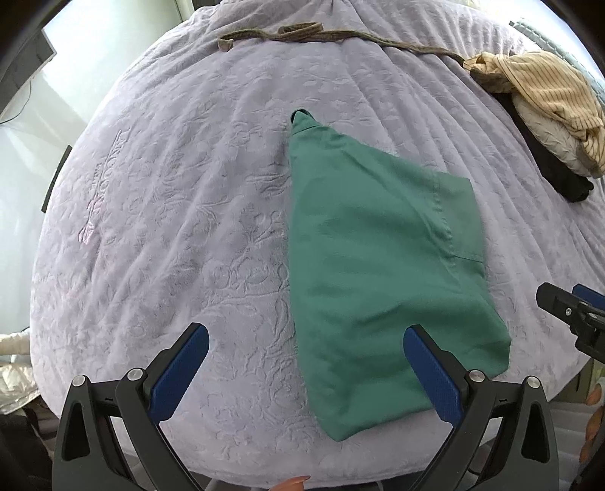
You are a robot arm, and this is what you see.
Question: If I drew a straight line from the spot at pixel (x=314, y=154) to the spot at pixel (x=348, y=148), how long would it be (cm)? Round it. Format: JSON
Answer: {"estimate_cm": 4}

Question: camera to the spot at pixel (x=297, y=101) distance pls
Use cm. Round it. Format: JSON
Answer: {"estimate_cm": 33}

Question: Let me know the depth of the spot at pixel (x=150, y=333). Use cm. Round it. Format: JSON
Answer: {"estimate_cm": 23}

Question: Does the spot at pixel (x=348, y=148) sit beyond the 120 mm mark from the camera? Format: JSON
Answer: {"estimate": true}

